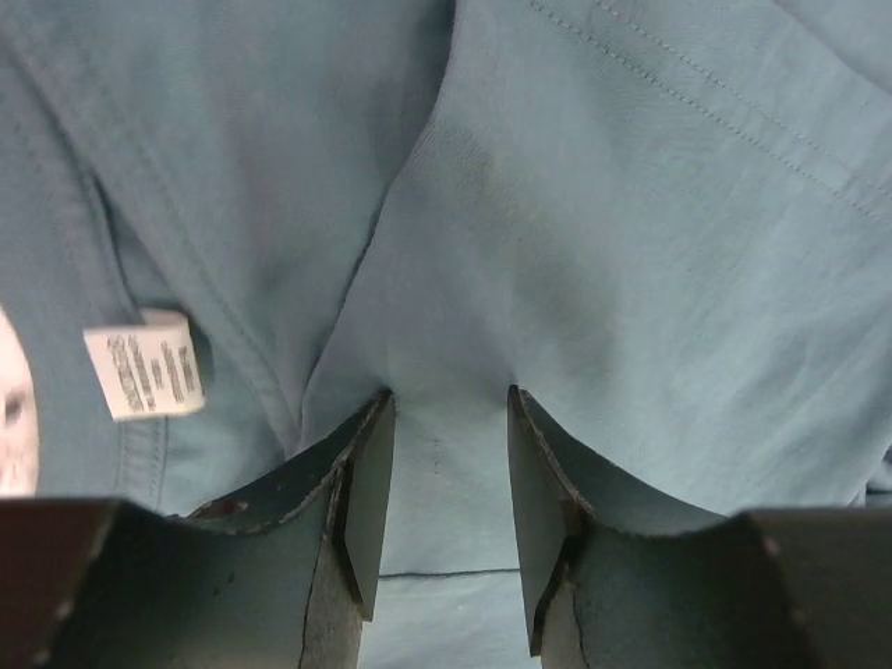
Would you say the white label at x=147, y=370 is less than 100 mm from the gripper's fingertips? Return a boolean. true
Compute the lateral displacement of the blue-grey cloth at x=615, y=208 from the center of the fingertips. 43 mm right
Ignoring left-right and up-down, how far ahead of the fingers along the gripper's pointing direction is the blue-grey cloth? 33 mm
